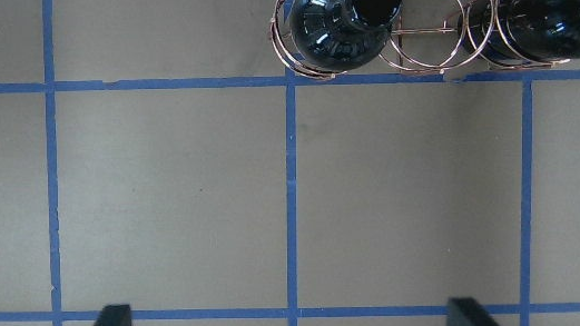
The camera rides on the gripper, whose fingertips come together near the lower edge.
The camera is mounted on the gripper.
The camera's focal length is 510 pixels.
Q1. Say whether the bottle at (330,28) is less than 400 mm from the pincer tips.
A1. yes

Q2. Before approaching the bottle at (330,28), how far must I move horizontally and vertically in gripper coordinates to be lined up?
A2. right by 41 mm and up by 104 mm

